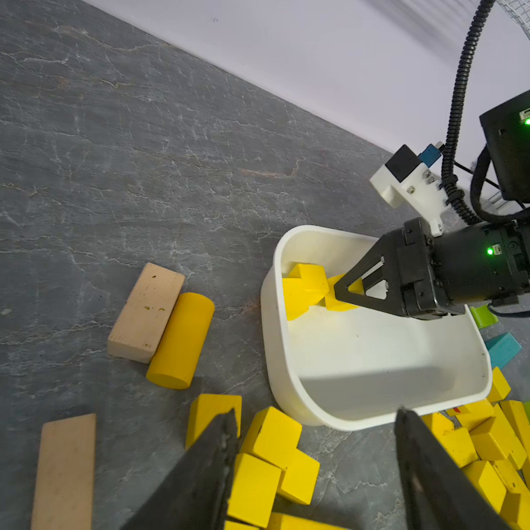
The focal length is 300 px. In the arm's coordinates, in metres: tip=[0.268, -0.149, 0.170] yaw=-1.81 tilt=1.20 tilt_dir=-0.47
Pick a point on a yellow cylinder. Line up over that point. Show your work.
Yellow cylinder: pixel (182, 339)
Where the gripper would land: (190, 472)
Gap right in the picture ≈ -0.030 m
Gap up in the picture ≈ 0.071 m
Picture right, in the arm's axes = (cos(yaw), sin(yaw)) = (cos(-1.81), sin(-1.81)) = (-0.237, -0.972)
Picture up, in the arm's axes = (-sin(yaw), cos(yaw)) = (0.972, -0.237)
Move = gap right × picture right + gap up × picture up = -0.030 × (-0.237, -0.972) + 0.071 × (0.972, -0.237) = (0.076, 0.012) m
Goal = tip + move = (0.268, -0.149) + (0.076, 0.012) = (0.344, -0.137) m
Length of the move = √(0.076² + 0.012²) = 0.077 m
Lined up before moving (within 0.02 m)? 0.077 ≥ 0.02, so no
